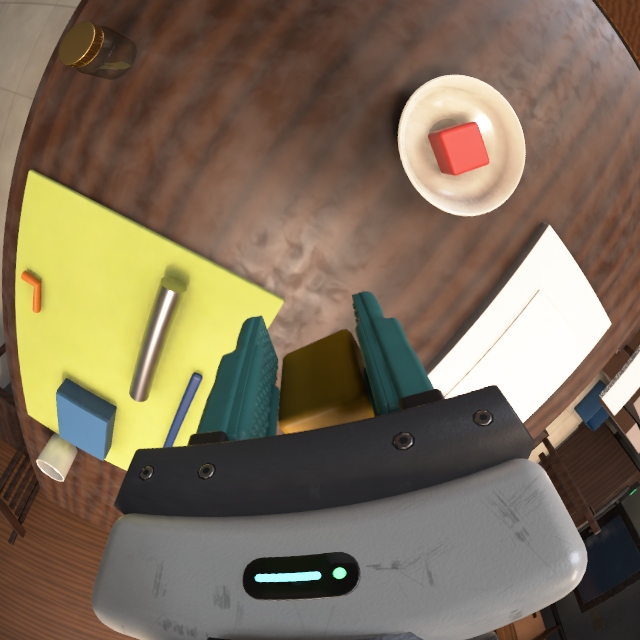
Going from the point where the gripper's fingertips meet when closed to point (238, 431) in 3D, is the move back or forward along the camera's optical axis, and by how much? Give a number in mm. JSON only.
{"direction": "back", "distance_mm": 69}

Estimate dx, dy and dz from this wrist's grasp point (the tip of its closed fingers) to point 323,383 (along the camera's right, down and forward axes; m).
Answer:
(0.005, 0.022, -0.025)

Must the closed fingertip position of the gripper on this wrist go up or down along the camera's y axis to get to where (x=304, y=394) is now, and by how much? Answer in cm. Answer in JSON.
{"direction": "down", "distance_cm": 2.7}

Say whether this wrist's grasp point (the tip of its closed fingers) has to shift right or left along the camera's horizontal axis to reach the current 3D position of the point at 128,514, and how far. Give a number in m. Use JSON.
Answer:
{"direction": "left", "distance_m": 0.041}

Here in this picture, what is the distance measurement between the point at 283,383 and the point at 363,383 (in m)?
0.040

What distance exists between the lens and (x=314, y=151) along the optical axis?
0.313 metres

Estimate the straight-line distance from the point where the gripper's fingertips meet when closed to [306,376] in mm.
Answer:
26

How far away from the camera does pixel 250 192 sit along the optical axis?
33.3cm

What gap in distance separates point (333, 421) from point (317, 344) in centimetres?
4.6

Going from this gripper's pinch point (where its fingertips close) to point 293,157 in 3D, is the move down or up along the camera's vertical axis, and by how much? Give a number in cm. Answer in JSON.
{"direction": "up", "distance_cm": 18.7}

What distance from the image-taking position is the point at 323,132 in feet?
0.992

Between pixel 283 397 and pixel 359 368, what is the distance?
3.6cm

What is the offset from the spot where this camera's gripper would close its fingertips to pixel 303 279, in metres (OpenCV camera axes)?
(-0.017, -0.056, 0.237)

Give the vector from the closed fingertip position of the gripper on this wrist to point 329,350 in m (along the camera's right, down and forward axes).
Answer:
(0.008, 0.010, -0.007)

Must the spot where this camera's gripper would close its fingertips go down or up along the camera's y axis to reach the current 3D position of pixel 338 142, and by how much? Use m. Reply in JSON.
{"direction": "up", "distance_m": 0.204}

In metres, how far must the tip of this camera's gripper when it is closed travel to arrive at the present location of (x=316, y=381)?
0.031

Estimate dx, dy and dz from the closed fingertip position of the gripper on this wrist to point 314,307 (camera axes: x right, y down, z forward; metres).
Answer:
(-0.004, -0.021, 0.257)

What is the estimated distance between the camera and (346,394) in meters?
0.117

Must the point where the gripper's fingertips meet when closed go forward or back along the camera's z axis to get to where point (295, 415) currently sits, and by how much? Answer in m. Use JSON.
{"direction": "back", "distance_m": 0.032}

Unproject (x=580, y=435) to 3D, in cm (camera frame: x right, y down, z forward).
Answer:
(227.5, 100.9, 190.0)
